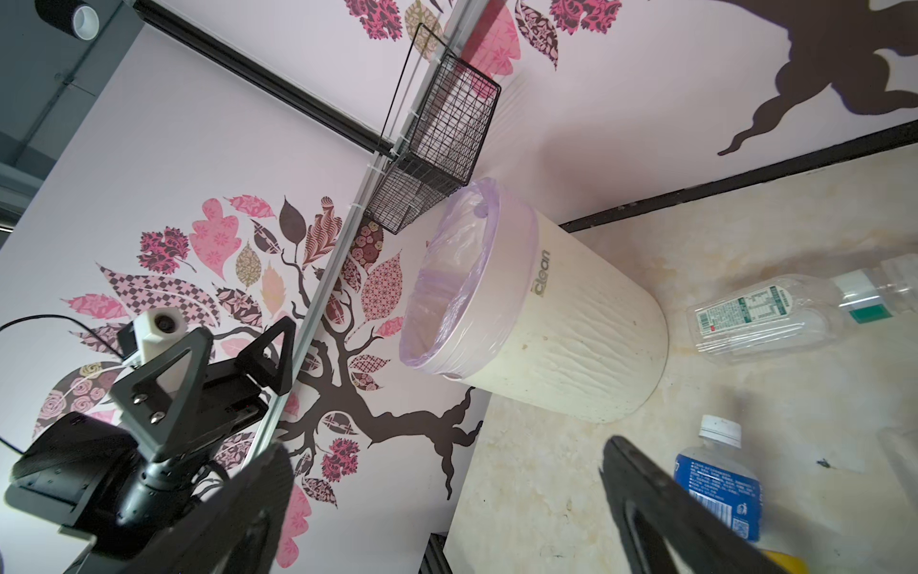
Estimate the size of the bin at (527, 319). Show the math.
True size ~ 38.0 cm
Edges: (422, 262), (666, 355)
Size in pixels = sqrt((666 - 422)**2 + (355 - 262)**2) = 261 px
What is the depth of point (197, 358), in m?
0.248
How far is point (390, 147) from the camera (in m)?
0.738
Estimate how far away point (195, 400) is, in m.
0.251
